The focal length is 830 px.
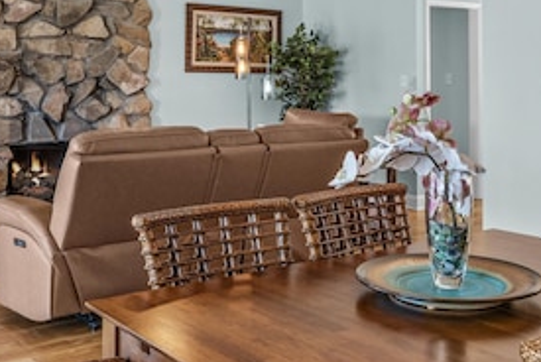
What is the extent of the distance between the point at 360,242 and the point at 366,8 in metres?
6.34

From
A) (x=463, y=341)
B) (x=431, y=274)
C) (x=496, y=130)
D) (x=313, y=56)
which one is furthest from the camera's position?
(x=313, y=56)

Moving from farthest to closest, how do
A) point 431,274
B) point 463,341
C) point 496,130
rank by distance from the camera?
point 496,130, point 431,274, point 463,341

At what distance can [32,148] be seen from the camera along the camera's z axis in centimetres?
727

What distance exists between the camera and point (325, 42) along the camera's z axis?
29.5 feet

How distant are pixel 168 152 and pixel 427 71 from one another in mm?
4713

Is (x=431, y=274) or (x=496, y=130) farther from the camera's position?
(x=496, y=130)

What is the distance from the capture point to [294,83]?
869 centimetres

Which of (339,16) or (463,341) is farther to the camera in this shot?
(339,16)

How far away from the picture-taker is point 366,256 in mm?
2290

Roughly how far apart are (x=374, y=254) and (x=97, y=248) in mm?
2009

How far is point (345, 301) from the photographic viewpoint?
1.83 m

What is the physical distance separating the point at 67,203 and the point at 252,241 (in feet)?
5.77

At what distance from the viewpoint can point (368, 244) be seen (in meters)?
2.54

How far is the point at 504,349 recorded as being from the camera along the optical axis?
4.87ft

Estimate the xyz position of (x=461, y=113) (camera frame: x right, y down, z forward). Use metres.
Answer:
(2.07, -0.72, 9.06)

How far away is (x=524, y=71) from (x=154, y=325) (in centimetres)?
391

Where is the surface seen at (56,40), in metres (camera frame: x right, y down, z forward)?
(-1.90, -1.24, 7.57)

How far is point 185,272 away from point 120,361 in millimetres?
433

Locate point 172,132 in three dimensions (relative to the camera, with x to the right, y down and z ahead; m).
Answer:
(-0.46, -0.22, 3.94)

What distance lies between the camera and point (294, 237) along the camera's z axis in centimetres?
453

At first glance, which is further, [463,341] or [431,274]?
[431,274]

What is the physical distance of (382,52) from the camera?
8.38 meters
